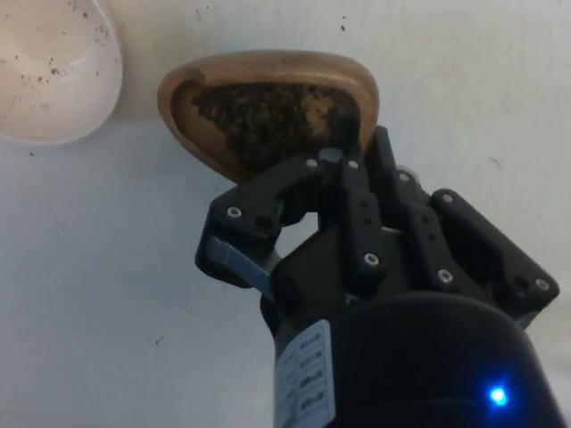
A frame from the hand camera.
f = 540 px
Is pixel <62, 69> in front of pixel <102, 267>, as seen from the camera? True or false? true
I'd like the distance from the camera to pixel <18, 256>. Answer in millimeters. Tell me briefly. That's 483 mm.
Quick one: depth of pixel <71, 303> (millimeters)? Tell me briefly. Close to 517 mm.
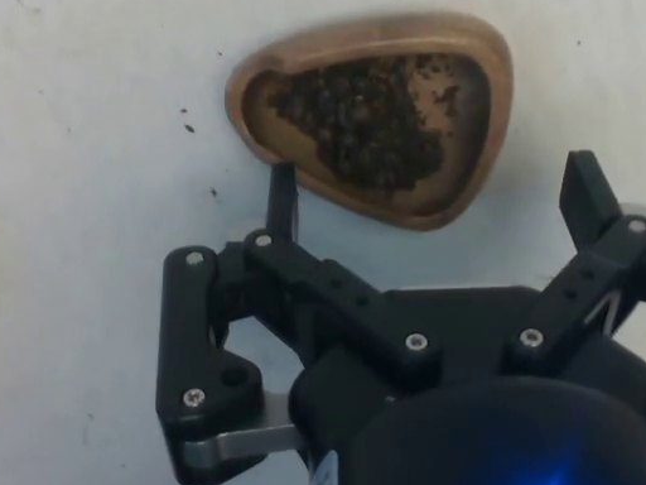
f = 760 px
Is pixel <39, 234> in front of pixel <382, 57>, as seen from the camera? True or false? false
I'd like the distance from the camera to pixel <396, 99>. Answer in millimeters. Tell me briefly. That's 275 mm.
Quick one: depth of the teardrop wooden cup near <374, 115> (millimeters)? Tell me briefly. Close to 274 mm.
